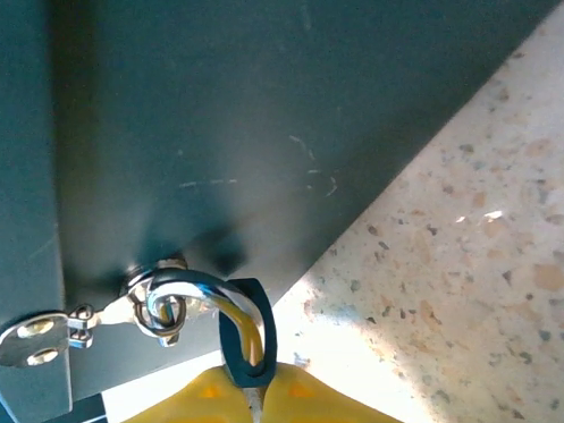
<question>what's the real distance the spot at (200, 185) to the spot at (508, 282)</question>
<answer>49 mm</answer>
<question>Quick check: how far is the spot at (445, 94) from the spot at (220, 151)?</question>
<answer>34 mm</answer>
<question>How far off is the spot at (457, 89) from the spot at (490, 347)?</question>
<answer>42 mm</answer>
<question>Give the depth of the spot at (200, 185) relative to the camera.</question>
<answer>63 mm</answer>
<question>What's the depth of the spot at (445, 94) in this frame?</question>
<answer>67 mm</answer>
